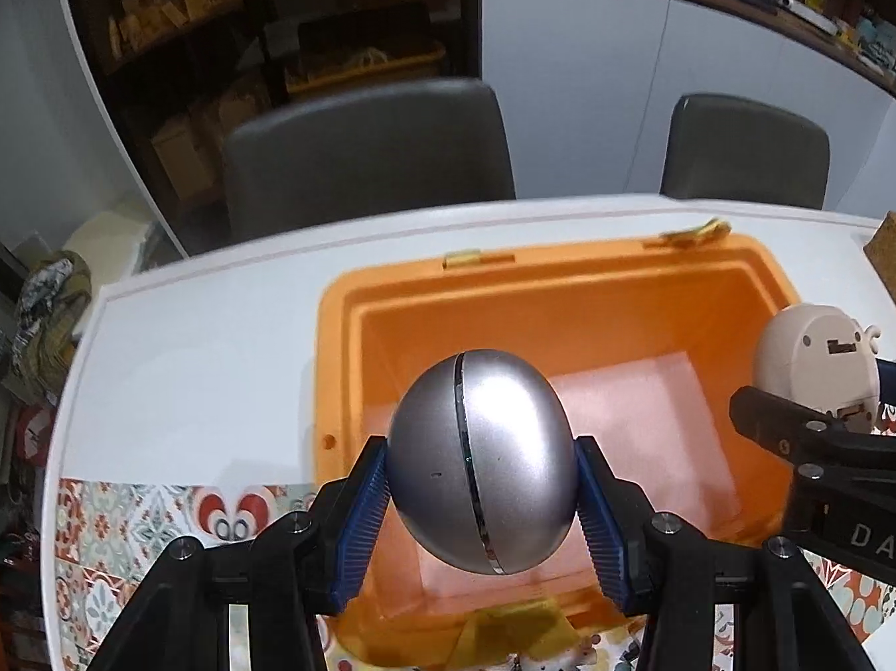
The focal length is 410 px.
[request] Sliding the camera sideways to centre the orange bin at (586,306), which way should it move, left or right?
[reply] Right.
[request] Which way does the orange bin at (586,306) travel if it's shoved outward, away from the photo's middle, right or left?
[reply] Right.
